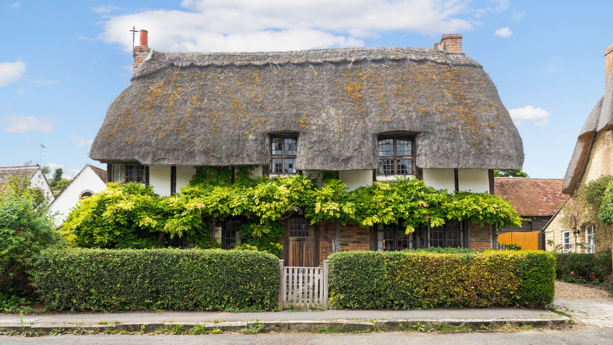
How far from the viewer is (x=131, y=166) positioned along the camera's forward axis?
15547 mm

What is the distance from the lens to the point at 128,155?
14.4 meters

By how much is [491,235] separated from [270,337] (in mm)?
9557

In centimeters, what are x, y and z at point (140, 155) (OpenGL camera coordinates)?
(-528, 53, -1430)

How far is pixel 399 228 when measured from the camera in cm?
1515

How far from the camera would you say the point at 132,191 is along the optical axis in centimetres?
1444

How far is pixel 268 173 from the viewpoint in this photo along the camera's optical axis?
15.0 m

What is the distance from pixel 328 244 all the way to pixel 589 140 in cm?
1120

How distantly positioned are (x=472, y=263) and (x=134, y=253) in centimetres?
772

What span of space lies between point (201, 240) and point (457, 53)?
1182cm

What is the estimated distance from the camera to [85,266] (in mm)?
10062

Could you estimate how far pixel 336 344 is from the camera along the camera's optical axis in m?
7.82

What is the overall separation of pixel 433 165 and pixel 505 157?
2360 mm

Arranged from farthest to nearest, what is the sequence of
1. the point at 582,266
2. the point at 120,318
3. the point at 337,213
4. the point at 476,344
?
the point at 582,266 → the point at 337,213 → the point at 120,318 → the point at 476,344

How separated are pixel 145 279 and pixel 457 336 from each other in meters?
6.71

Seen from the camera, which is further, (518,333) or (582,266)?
(582,266)

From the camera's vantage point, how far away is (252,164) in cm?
1455

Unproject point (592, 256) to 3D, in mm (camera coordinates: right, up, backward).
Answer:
(10325, -3050, -16203)

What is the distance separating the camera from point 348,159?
14.0m

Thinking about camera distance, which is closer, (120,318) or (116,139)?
(120,318)

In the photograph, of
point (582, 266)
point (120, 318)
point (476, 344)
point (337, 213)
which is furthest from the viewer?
point (582, 266)

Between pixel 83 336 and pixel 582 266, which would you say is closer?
pixel 83 336

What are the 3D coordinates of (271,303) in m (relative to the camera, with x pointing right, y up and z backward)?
(-0.78, -2.96, -10.15)
